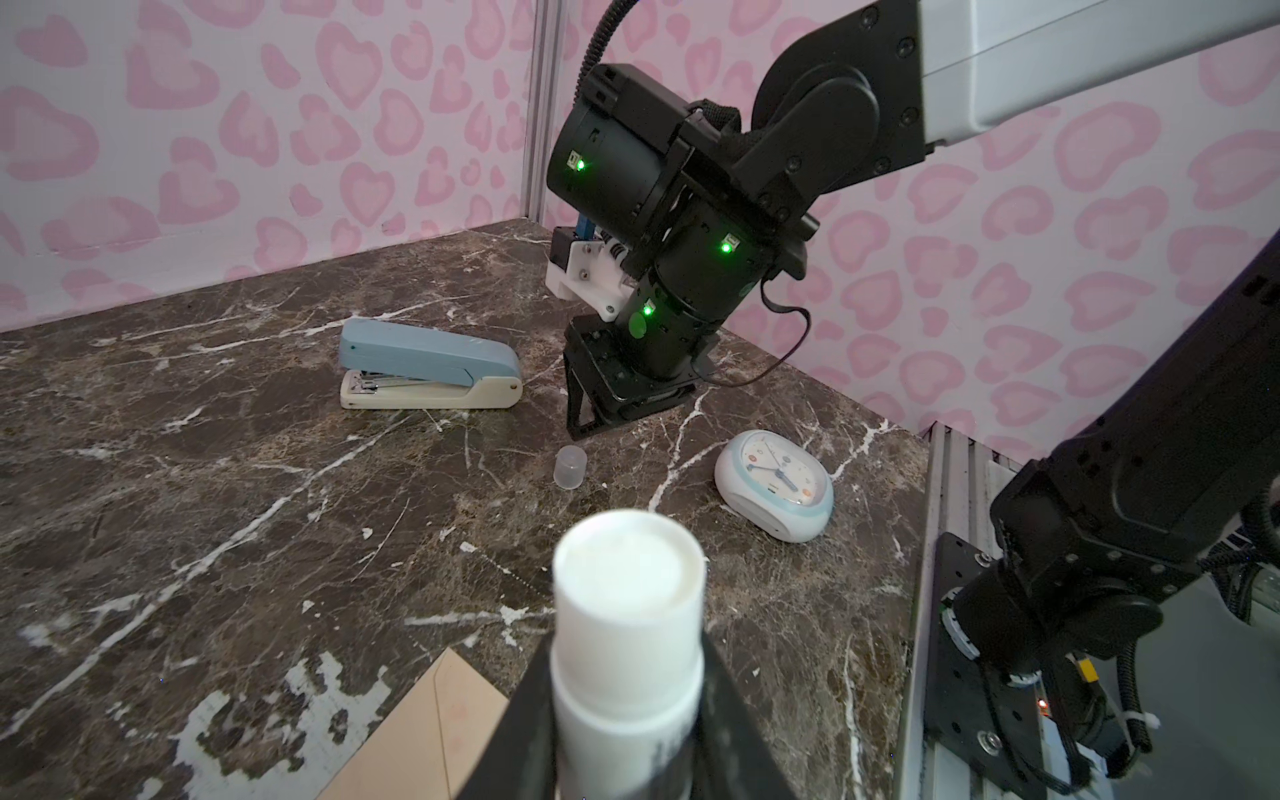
the blue-grey stapler at [415, 368] width: 6.6 centimetres
d(the blue-grey stapler at [415, 368], the white glue stick at [629, 571]): 36.3 centimetres
